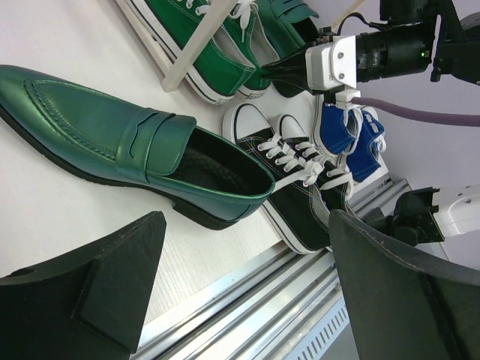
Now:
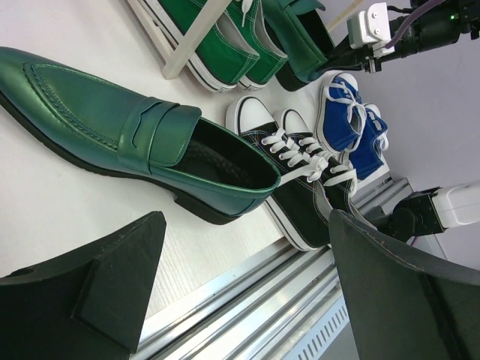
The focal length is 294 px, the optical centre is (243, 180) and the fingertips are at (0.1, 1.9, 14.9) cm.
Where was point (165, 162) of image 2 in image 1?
[161, 171]
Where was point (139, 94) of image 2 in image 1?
[136, 106]
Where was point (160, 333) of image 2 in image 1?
[162, 336]
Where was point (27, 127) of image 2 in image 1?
[28, 140]
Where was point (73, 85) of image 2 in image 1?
[72, 99]
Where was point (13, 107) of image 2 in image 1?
[15, 122]
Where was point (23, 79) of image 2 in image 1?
[24, 94]
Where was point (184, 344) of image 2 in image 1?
[185, 346]
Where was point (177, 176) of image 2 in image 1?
[174, 184]
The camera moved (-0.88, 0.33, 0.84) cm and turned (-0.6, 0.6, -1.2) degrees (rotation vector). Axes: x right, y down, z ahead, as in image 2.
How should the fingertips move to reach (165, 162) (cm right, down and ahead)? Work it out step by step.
In image 1: (161, 171)
Lens distortion: small
With the camera's turn undone = (161, 171) rotated by (0.6, -0.6, 1.2) degrees = (158, 166)
Disparity in x = 158 - 165 = -7 px, too small to triangulate
Depth: about 26.9 cm
Right of the camera = (x - centre x) * depth / focal length = (165 - 243) * 26.9 / 294 = -7.1 cm
Down from the camera = (y - centre y) * depth / focal length = (162 - 180) * 26.9 / 294 = -1.6 cm
From the fingertips = (right, down, depth) - fingertips = (-7.1, -1.6, 26.9) - (0.1, 1.9, 14.9) = (-7.2, -3.5, 12.0) cm
Between the fingers? no
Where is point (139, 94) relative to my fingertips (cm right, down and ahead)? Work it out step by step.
In image 1: (136, 106)
Lens distortion: small
With the camera's turn undone = (136, 106) rotated by (0.6, -0.6, 1.2) degrees = (134, 100)
Disparity in y = 100 - 94 = 6 px, too small to triangulate
Depth: about 30.2 cm
Right of the camera = (x - centre x) * depth / focal length = (139 - 243) * 30.2 / 294 = -10.7 cm
Down from the camera = (y - centre y) * depth / focal length = (94 - 180) * 30.2 / 294 = -8.8 cm
From the fingertips = (right, down, depth) - fingertips = (-10.7, -8.8, 30.2) - (0.1, 1.9, 14.9) = (-10.8, -10.7, 15.3) cm
Between the fingers? no
